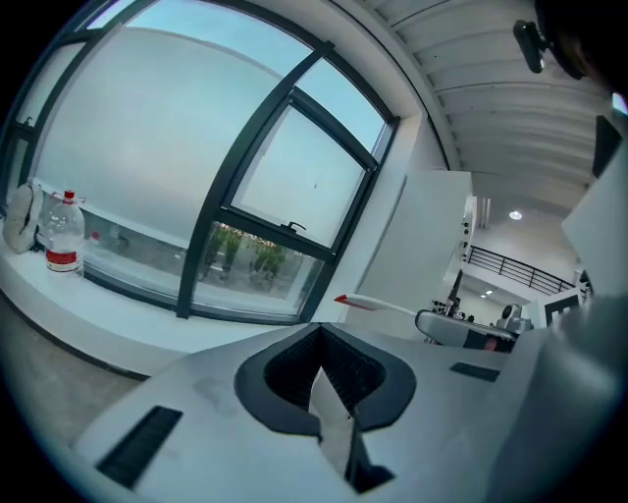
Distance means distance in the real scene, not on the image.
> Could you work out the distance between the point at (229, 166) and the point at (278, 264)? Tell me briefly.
0.696 m or so.
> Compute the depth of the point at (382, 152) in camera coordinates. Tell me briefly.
It's about 1.099 m away.
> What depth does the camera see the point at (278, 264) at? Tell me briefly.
It's about 1.054 m away.
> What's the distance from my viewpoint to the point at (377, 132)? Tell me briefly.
About 1.142 m from the camera.
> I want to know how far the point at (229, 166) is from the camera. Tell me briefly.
That's 0.618 m.
